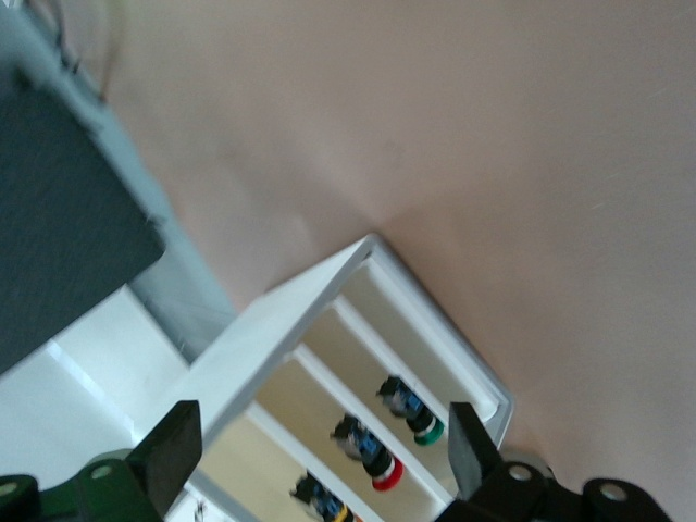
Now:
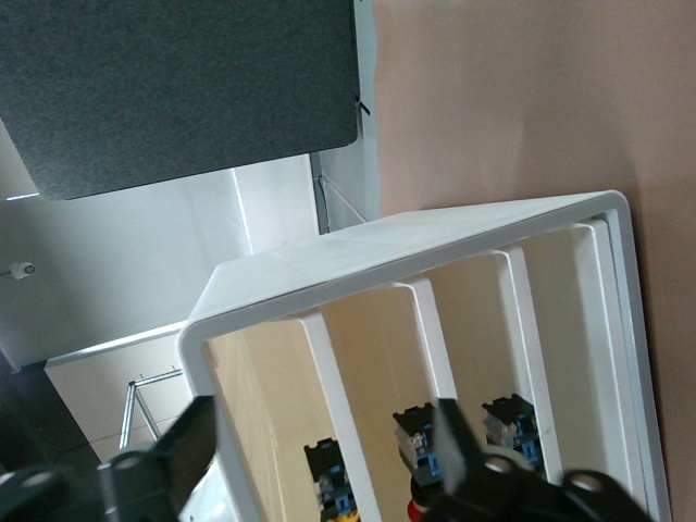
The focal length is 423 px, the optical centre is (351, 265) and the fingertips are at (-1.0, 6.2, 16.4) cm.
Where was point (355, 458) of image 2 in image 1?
[325, 473]
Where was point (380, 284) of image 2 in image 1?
[278, 363]
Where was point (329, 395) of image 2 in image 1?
[289, 446]
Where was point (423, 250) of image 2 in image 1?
[290, 329]
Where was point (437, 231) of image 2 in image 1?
[289, 310]
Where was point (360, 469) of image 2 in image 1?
[331, 477]
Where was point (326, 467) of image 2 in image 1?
[310, 491]
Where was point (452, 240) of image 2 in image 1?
[304, 311]
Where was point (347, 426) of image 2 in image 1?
[309, 458]
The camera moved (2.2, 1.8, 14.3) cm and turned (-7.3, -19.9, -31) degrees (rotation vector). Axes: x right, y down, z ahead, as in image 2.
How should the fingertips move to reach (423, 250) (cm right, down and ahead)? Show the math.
In image 1: (290, 329)
Lens distortion: small
Corrected for the turn = (290, 329) rotated by (7.3, 19.9, 31) degrees = (421, 276)
Disparity in y = 276 − 250 = 26 px
Pixels from centre = 276 − 265 = 11 px
Depth = (focal length × move down − pixels from centre × move ahead) / disparity = (423 × 1.8 − 11 × 14.3) / 26 = (761.4 − 157.3) / 26 = 604.1 / 26 = 23.2 cm
Right of the camera = (x − centre x) × depth / focal length = (423 − 351) × 23.2 / 423 = 3.9 cm
Down from the camera = (y − centre y) × depth / focal length = (250 − 265) × 23.2 / 423 = -0.8 cm
From the fingertips = (right, down, depth) − fingertips = (3.9, -0.8, 23.2) − (-1.0, 6.2, 16.4) = (4.9, -7.0, 6.8) cm
If I closed now, would that point be between the fingertips? no
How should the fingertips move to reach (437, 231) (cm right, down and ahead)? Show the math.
In image 1: (289, 310)
Lens distortion: small
Corrected for the turn = (289, 310) rotated by (7.3, 19.9, 31) degrees = (430, 259)
Disparity in y = 259 − 231 = 28 px
Pixels from centre = 259 − 265 = -6 px
Depth = (focal length × move down − pixels from centre × move ahead) / disparity = (423 × 1.8 − (-6) × 14.3) / 28 = (761.4 − (-85.8)) / 28 = 847.2 / 28 = 30.3 cm
Right of the camera = (x − centre x) × depth / focal length = (437 − 351) × 30.3 / 423 = 6.2 cm
Down from the camera = (y − centre y) × depth / focal length = (231 − 265) × 30.3 / 423 = -2.4 cm
From the fingertips = (right, down, depth) − fingertips = (6.2, -2.4, 30.3) − (-1.0, 6.2, 16.4) = (7.2, -8.6, 13.9) cm
If I closed now, would that point be between the fingertips? no
